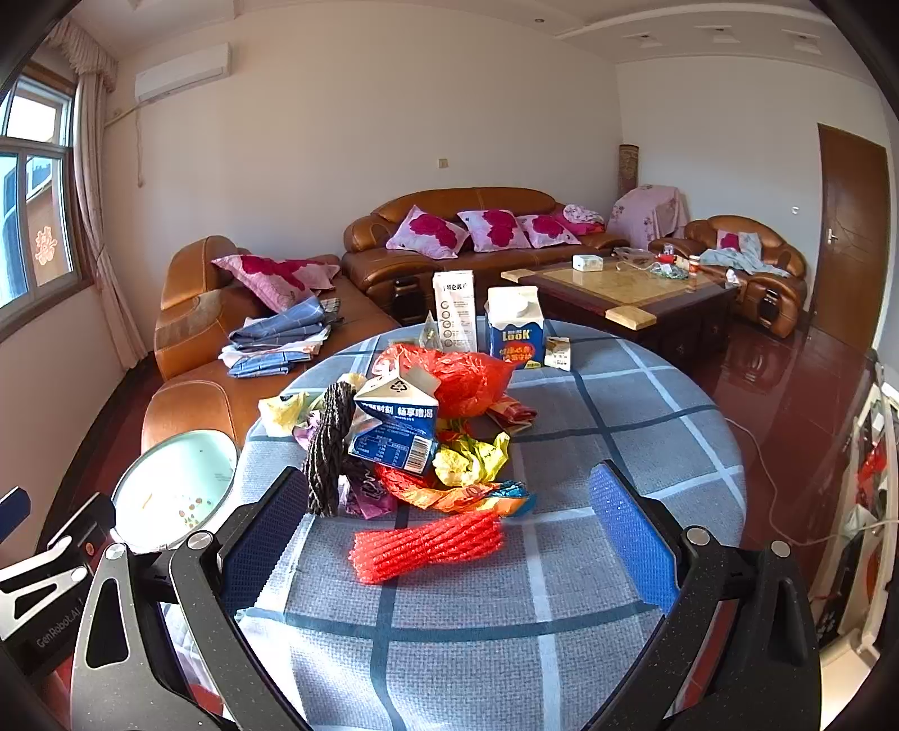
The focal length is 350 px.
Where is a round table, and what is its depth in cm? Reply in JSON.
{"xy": [645, 427], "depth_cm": 33.9}
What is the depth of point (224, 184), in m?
1.953
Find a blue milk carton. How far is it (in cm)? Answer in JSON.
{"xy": [396, 427], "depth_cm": 28.4}
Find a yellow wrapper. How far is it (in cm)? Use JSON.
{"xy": [472, 459], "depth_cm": 28.2}
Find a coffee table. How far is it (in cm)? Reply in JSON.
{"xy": [624, 293], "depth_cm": 126.2}
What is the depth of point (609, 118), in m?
3.125
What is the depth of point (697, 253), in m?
2.331
